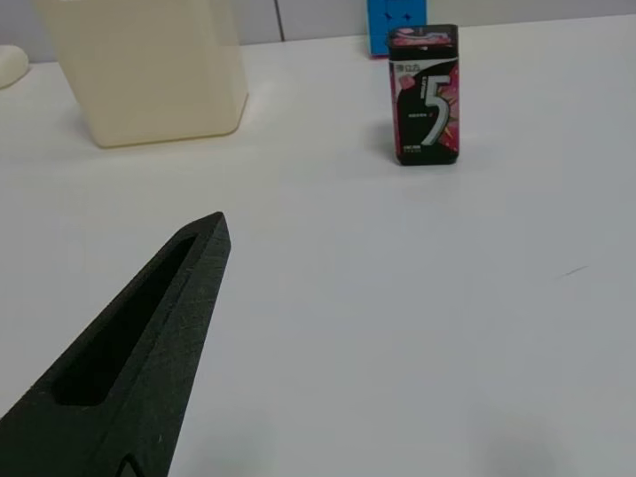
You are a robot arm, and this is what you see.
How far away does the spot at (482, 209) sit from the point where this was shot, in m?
The spot at (482, 209) sits about 0.33 m away.
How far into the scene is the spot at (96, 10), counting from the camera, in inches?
Roughly 16 in from the viewpoint.
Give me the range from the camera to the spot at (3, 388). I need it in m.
I'd say 0.28 m.
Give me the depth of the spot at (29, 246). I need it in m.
It's roughly 0.37 m from the lens.
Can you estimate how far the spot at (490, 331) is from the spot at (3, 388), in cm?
approx 22 cm
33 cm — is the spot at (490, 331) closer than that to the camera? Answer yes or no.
Yes.
